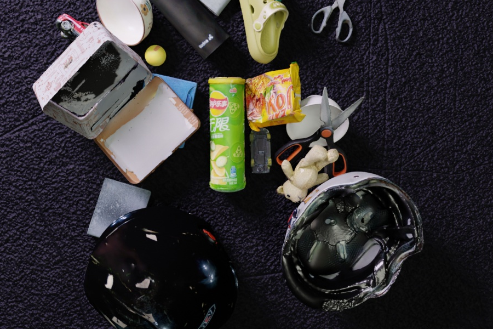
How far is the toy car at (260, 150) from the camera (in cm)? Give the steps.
Edges: (260, 128), (261, 173)
Actual size ≈ 8.9 cm
Apparent size = √((261 − 260)² + (173 − 128)²) = 45 px
Focal length ≈ 500 px
Distance from the camera = focal length × actual size ÷ apparent size = 500 × 8.9 ÷ 45 = 98.9 cm
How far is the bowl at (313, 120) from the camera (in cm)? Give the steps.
Edges: (285, 125), (349, 125)
Actual size ≈ 12.4 cm
Apparent size = 349 − 285 = 64 px
Distance from the camera = focal length × actual size ÷ apparent size = 500 × 12.4 ÷ 64 = 96.9 cm
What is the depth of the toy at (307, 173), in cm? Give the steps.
Edges: (277, 193), (334, 148)
Actual size ≈ 13.8 cm
Apparent size = √((334 − 277)² + (193 − 148)²) = 73 px
Distance from the camera = focal length × actual size ÷ apparent size = 500 × 13.8 ÷ 73 = 94.5 cm
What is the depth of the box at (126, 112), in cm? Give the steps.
Edges: (60, 54), (170, 156)
Actual size ≈ 27.5 cm
Apparent size = √((170 − 60)² + (156 − 54)²) = 150 px
Distance from the camera = focal length × actual size ÷ apparent size = 500 × 27.5 ÷ 150 = 91.7 cm
